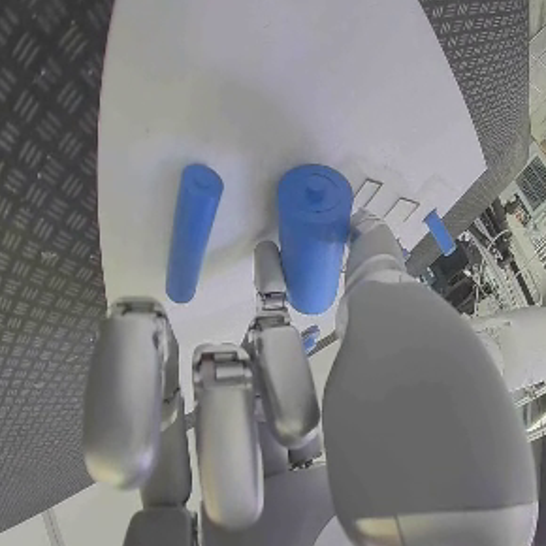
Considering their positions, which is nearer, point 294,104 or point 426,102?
point 294,104

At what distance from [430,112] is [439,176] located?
0.303 feet

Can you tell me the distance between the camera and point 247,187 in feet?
0.362

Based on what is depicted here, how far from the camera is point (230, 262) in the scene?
0.473ft

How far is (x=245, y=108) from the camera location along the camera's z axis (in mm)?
82

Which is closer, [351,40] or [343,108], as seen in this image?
[351,40]

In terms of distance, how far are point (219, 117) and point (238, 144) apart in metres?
0.013

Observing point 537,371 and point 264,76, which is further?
point 537,371

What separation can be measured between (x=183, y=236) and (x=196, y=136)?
0.028m

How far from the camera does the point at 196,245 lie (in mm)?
93

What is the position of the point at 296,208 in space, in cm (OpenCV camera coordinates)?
(1.0, -2.2, 10.7)

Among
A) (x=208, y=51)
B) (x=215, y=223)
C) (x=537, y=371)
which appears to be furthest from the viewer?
(x=537, y=371)

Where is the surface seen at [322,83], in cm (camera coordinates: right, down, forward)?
(1.6, -5.9, 8.7)

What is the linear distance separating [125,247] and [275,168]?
0.068m

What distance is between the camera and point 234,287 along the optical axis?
6.52 inches

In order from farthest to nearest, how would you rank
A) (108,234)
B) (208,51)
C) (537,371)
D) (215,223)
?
(537,371) → (215,223) → (108,234) → (208,51)

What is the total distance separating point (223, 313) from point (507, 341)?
0.422 meters

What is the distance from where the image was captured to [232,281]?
15.9 centimetres

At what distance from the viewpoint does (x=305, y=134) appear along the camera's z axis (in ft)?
0.340

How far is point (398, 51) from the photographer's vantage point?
0.284 ft

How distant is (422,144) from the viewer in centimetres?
14.8

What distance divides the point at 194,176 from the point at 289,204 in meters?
0.042

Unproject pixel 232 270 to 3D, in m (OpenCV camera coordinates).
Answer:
(-0.024, -0.001, 0.150)
